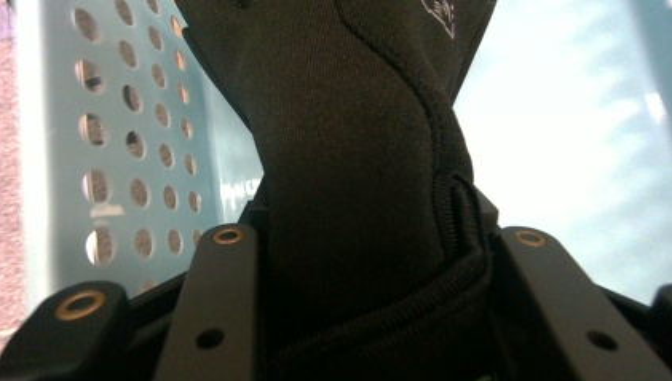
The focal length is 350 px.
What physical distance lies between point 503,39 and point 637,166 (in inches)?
3.00

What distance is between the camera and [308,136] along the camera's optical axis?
0.076 m

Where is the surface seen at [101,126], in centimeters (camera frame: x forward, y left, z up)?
(9.6, 6.5, 1.8)

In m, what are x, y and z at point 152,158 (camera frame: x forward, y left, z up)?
(0.115, 0.061, 0.011)

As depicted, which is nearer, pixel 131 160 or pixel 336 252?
pixel 336 252

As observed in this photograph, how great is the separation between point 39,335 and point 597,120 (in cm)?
18.7

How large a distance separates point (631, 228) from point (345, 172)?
5.26 inches

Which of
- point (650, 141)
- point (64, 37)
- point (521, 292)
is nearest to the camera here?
point (521, 292)

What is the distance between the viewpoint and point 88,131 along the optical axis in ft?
0.299

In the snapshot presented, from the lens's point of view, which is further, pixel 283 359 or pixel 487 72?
pixel 487 72

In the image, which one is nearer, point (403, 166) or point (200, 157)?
point (403, 166)

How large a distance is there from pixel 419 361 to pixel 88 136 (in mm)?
97

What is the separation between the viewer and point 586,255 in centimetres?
13.7

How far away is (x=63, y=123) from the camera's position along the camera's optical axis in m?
0.084

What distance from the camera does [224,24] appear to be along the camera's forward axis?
0.092m

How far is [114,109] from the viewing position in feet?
0.334

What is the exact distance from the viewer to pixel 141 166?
0.108m

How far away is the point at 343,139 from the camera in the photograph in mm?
74

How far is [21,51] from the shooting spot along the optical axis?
81 mm

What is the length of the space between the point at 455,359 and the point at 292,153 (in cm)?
5.5

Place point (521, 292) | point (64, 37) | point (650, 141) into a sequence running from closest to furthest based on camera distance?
point (521, 292) → point (64, 37) → point (650, 141)

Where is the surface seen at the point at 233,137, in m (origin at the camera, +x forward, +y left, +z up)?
(0.157, 0.046, 0.024)
